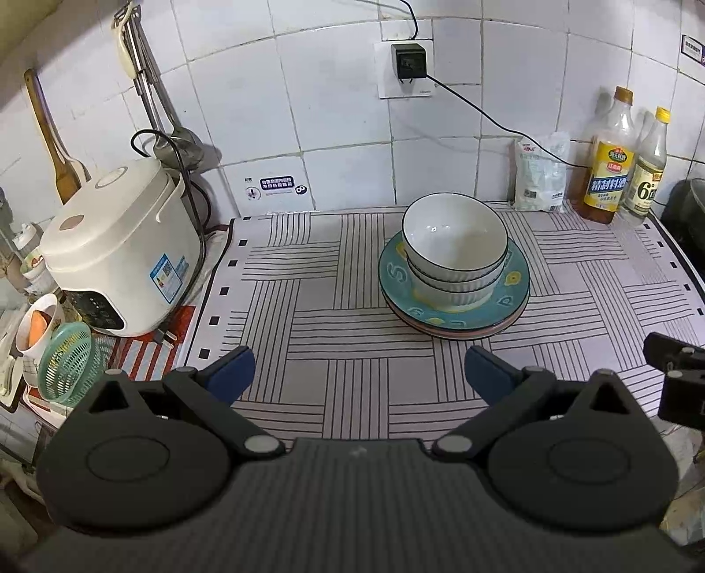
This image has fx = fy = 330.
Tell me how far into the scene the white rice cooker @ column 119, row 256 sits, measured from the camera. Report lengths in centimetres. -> 35.0 centimetres
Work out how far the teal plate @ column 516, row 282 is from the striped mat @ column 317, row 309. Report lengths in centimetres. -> 26.3 centimetres
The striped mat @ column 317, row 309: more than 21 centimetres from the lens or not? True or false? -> True
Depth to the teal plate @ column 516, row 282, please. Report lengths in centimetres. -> 38.1 centimetres
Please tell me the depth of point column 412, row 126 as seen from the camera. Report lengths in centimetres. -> 48.9 centimetres
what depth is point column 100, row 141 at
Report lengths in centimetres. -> 45.5 centimetres
